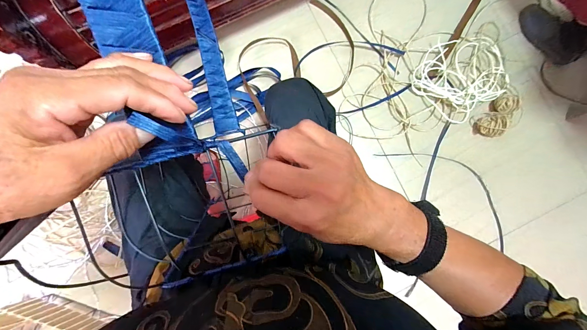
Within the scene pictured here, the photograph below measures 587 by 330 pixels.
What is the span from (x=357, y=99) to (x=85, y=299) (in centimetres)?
111.4

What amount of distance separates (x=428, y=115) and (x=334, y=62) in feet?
1.22

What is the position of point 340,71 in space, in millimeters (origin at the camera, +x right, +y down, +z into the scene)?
(164, -327, 904)

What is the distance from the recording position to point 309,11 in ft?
3.06

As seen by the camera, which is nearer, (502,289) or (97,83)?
(97,83)

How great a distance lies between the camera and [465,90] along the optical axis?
0.91 meters

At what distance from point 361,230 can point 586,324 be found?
204 mm

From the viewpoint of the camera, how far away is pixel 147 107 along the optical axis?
0.17 m

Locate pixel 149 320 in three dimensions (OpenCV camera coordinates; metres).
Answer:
(-0.116, 0.125, 0.209)

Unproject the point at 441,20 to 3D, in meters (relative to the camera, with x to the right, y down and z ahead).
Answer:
(0.536, -0.527, 0.944)

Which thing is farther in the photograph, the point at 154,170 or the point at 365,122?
the point at 365,122

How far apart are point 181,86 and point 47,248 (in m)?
0.98

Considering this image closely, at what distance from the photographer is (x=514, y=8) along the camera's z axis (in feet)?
3.23

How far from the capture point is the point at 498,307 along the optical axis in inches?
9.29

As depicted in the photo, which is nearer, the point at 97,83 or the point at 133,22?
the point at 97,83

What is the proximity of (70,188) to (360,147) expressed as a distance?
862mm

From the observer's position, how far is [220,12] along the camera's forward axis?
733 millimetres

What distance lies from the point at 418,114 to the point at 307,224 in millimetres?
851

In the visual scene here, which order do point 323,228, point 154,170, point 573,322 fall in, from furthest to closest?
point 154,170
point 573,322
point 323,228

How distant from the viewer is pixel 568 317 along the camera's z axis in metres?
0.22

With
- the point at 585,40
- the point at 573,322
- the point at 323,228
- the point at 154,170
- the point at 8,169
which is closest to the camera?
the point at 8,169

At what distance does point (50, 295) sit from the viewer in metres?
0.83

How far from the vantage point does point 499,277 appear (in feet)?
0.79
